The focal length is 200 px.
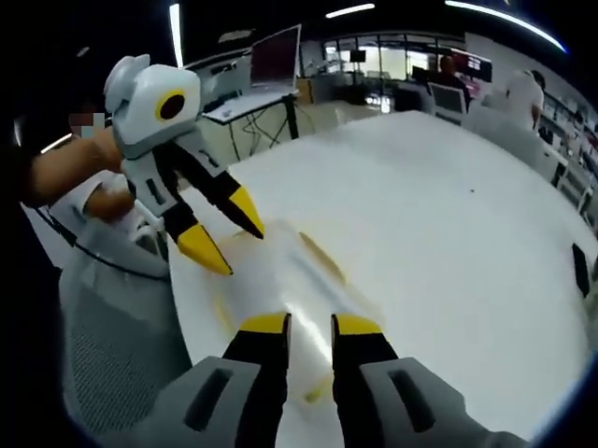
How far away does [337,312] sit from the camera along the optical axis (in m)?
0.21

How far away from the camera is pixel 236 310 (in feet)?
0.73

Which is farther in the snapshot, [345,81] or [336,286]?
[345,81]

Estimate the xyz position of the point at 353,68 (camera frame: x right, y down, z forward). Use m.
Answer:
(1.153, -3.945, 3.650)

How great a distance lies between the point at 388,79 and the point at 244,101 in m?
4.70

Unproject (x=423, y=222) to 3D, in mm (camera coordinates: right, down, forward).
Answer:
(190, -7, 283)

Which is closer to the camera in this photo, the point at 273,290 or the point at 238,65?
the point at 273,290

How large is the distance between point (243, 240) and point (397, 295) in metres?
0.24

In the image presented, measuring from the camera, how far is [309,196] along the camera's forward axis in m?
0.36

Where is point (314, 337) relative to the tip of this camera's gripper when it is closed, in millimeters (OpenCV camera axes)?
(-3, 65, 65)

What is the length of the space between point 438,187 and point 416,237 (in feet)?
0.55

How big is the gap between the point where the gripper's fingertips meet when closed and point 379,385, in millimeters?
84

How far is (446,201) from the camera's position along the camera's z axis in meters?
0.31

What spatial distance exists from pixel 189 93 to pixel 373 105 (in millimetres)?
4784

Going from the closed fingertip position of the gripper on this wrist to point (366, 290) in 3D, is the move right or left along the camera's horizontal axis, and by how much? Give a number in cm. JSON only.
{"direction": "right", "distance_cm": 6.0}

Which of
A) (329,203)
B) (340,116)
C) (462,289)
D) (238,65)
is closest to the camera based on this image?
(462,289)

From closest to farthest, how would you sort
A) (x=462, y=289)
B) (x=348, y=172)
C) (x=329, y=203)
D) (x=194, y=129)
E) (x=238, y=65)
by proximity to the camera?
(x=194, y=129)
(x=462, y=289)
(x=329, y=203)
(x=348, y=172)
(x=238, y=65)

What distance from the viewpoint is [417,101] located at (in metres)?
2.95

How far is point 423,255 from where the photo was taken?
242 mm

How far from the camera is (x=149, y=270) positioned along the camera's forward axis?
242 mm

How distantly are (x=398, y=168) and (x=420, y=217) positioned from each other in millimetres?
160

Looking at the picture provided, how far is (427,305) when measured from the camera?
0.633 feet

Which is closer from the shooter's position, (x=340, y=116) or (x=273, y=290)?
(x=273, y=290)

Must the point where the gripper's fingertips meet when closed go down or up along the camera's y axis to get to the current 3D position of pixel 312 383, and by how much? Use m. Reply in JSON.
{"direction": "down", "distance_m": 0.104}

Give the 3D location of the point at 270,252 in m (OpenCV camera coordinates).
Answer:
(-0.053, 0.037, 0.284)

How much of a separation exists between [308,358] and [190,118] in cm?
26.1

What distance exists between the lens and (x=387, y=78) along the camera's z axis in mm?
3444
